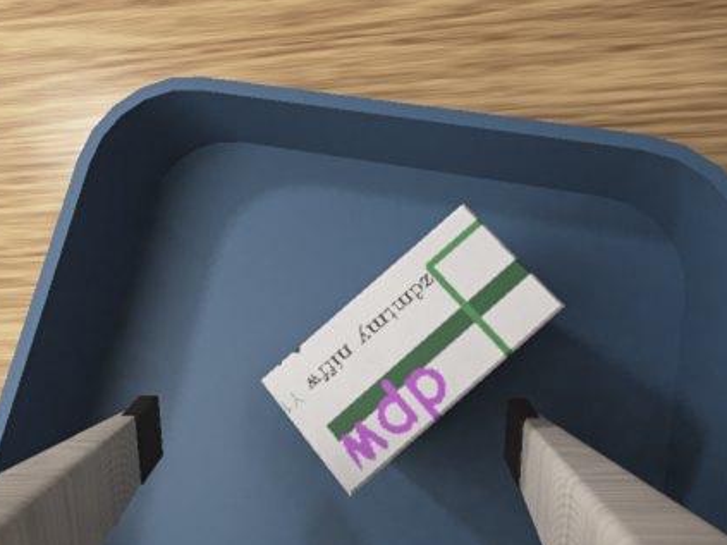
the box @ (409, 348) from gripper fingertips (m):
0.045
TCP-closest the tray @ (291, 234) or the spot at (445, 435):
spot at (445, 435)
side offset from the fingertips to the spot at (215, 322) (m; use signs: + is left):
0.049
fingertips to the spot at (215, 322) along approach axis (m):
0.059
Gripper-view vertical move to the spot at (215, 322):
up
